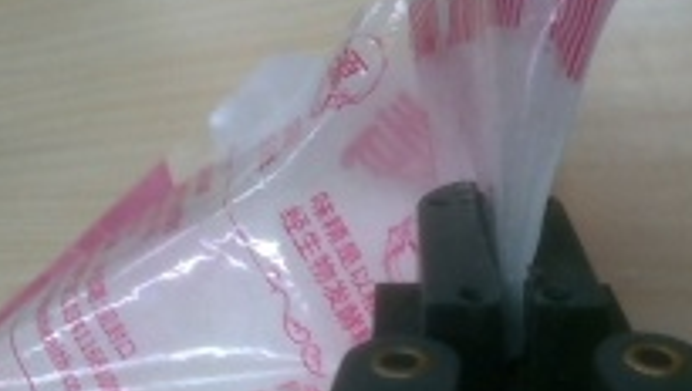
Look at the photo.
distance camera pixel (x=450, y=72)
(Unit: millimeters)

Roughly 116 mm

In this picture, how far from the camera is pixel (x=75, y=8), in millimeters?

Roughly 343 mm

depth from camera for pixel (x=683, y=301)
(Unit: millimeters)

Roughly 136 mm

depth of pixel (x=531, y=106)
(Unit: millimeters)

Roughly 96 mm

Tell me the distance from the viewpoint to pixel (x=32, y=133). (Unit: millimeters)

Roughly 287 mm

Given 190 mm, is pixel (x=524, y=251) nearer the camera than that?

Yes

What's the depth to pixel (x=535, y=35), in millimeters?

Roughly 96 mm

